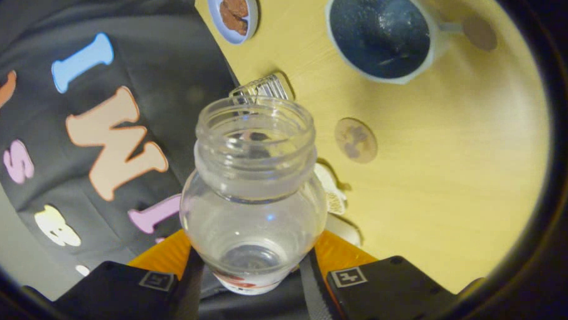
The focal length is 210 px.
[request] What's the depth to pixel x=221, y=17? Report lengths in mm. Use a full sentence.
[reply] Measured from the camera, pixel x=221, y=17 is 351 millimetres away.
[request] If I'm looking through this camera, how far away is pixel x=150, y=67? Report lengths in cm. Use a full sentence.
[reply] The distance from the camera to pixel x=150, y=67 is 52.2 centimetres.
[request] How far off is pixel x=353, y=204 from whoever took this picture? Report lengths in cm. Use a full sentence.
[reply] The distance from the camera to pixel x=353, y=204 is 39.8 centimetres.
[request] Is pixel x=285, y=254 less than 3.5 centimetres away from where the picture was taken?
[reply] no
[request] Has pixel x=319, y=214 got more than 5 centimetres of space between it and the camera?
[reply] yes
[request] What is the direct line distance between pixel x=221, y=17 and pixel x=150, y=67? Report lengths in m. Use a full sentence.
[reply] The actual distance between pixel x=221, y=17 and pixel x=150, y=67 is close to 0.355 metres.
